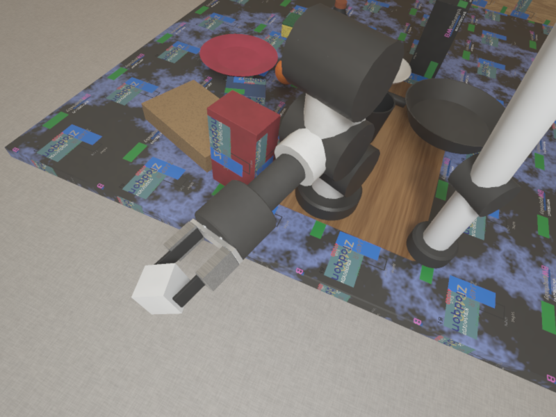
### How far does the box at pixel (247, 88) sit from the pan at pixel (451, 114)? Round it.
49cm

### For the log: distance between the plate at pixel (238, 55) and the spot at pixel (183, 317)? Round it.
94cm

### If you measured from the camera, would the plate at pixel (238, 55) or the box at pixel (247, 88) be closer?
The box

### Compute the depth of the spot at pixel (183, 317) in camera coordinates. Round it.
132cm

